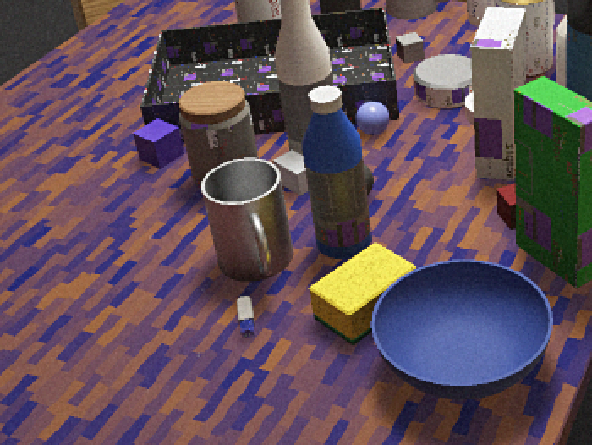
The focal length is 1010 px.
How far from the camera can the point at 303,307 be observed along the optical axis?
981 millimetres

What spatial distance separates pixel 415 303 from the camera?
0.93 meters

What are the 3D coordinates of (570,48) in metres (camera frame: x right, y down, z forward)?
(0.292, -0.185, 1.049)

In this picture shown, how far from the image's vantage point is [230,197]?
1044mm

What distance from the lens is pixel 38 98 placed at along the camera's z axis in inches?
54.45

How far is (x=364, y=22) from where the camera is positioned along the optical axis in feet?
4.47

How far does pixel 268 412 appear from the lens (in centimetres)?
88.3

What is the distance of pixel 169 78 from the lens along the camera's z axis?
1376mm

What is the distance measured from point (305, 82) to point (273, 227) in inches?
7.24

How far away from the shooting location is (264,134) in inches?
48.72

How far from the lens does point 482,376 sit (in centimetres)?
87.2

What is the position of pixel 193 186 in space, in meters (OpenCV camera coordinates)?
(-0.115, -0.041, 1.168)

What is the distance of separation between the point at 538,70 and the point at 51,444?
28.74 inches

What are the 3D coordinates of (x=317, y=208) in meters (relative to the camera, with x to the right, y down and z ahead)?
(0.021, -0.014, 1.004)
